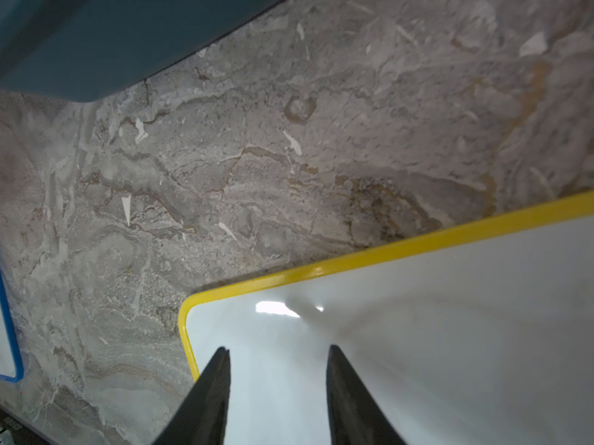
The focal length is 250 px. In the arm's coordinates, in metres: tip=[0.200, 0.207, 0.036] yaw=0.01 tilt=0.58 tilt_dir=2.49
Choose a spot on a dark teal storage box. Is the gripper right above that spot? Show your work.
Dark teal storage box: at (72, 50)
Spot straight below the gripper: (307, 327)
Error right in the image ≈ -0.084 m
Error up in the image ≈ 0.113 m
Image right, in the arm's axes = (cos(yaw), sin(yaw)) = (cos(0.01), sin(0.01)) = (1.000, 0.010)
Image up, in the arm's axes = (-sin(yaw), cos(yaw)) = (-0.010, 1.000)
Move = error right × image right + error up × image up = -0.084 × (1.000, 0.010) + 0.113 × (-0.010, 1.000) = (-0.085, 0.112) m
Target = tip + move = (0.200, 0.207) + (-0.085, 0.112) = (0.115, 0.319) m
Length of the move = √((-0.085)² + 0.112²) = 0.141 m
Lined up (within 0.02 m)? 0.141 ≥ 0.02, so no
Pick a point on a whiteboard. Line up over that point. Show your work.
Whiteboard: at (493, 336)
Spot straight below the gripper: (307, 327)
Error right in the image ≈ 0.068 m
Error up in the image ≈ 0.013 m, ignoring height (the point only appears below the landing spot because of the viewpoint)
Image right, in the arm's axes = (cos(yaw), sin(yaw)) = (cos(0.01), sin(0.01)) = (1.000, 0.010)
Image up, in the arm's axes = (-sin(yaw), cos(yaw)) = (-0.010, 1.000)
Move = error right × image right + error up × image up = 0.068 × (1.000, 0.010) + 0.013 × (-0.010, 1.000) = (0.068, 0.014) m
Target = tip + move = (0.200, 0.207) + (0.068, 0.014) = (0.268, 0.221) m
Length of the move = √(0.068² + 0.014²) = 0.069 m
Lined up before the move (within 0.02 m)? 0.069 ≥ 0.02, so no
